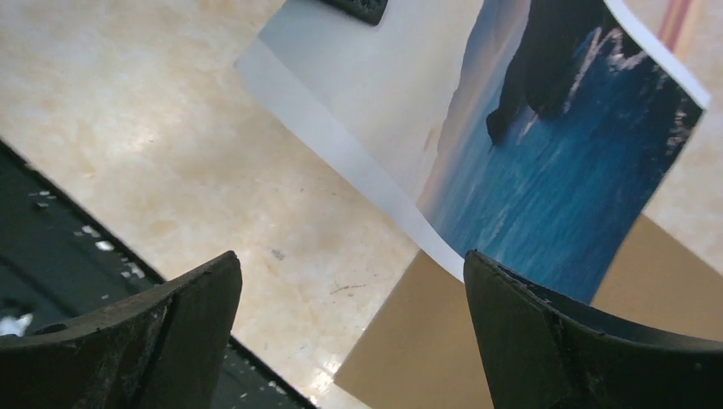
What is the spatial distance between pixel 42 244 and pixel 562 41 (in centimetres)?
49.8

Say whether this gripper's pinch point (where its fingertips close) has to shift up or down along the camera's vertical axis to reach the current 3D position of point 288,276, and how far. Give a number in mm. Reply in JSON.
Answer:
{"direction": "down", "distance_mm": 41}

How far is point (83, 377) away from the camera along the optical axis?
0.062 meters

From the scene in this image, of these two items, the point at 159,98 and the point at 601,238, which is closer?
the point at 159,98

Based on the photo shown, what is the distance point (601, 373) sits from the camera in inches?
2.56

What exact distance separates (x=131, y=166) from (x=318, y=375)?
0.242m

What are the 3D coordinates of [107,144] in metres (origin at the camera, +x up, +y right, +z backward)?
(0.053, -0.216, -0.310)

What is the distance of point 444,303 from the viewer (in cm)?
34.0

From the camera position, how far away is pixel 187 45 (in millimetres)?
321

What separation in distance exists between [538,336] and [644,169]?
1.261 ft

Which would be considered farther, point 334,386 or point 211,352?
point 334,386

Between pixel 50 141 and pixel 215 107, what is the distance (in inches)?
5.36

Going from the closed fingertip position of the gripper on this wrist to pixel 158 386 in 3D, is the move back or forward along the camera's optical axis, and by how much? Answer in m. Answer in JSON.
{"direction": "back", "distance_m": 0.063}

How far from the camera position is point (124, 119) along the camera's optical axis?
0.312 m

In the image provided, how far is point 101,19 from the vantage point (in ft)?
1.025

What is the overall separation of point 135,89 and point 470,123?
298 mm

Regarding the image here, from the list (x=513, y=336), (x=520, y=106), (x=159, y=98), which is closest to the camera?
(x=513, y=336)

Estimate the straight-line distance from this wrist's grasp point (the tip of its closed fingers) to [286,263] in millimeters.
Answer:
189

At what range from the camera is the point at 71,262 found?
29.9cm

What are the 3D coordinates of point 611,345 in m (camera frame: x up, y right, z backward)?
(-0.024, 0.043, -0.062)

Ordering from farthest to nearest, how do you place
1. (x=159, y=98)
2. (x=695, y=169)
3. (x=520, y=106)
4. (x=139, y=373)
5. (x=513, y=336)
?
1. (x=695, y=169)
2. (x=520, y=106)
3. (x=159, y=98)
4. (x=513, y=336)
5. (x=139, y=373)

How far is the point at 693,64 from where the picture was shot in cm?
38.8

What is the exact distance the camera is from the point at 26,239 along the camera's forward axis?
0.968ft

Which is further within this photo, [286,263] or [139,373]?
[286,263]

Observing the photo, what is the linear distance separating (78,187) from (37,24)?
0.141 metres

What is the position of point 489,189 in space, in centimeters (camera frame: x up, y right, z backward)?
(1.6, 12.0, -34.5)

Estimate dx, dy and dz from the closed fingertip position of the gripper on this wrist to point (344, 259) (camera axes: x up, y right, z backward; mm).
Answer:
(-27, -11, -183)
